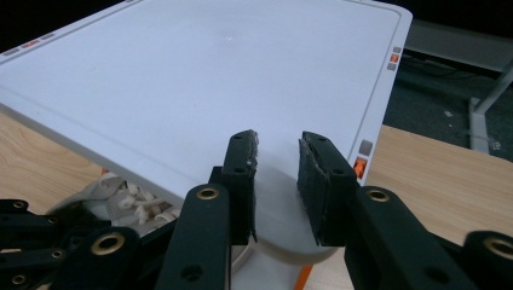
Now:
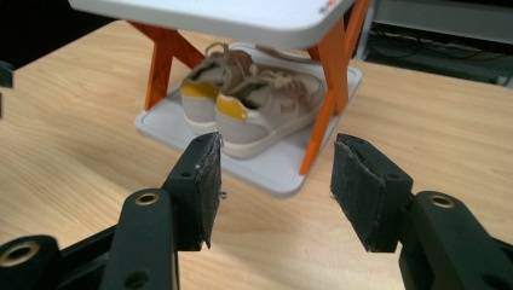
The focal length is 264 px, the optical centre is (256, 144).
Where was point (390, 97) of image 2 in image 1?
[390, 170]
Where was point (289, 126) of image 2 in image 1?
hidden
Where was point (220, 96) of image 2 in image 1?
hidden
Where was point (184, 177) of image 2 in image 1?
on the gripper
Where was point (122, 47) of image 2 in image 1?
hidden
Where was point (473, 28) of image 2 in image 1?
[451, 50]
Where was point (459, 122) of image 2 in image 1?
[466, 210]
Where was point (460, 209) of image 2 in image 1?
on the gripper
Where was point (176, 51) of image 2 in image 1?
hidden
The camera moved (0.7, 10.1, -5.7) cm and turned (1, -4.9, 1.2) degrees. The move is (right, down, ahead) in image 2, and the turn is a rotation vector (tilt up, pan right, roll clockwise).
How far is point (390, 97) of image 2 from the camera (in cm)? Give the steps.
In image 1: (390, 170)
Lens distortion: small
Corrected for the turn = (390, 170) rotated by (-1, 4.9, -1.2) degrees = (421, 173)
Disparity in y = 173 - 97 = 76 px
Pixels from centre = 173 - 144 = 29 px
Depth = (focal length × move down - pixels from centre × move ahead) / disparity = (264 × 10.1 - 29 × (-5.7)) / 76 = (2666.4 - (-165.3)) / 76 = 2831.7 / 76 = 37.3 cm
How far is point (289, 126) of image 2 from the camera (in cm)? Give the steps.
In image 1: hidden, so can't triangulate
Depth by eye ≈ 30.1 cm
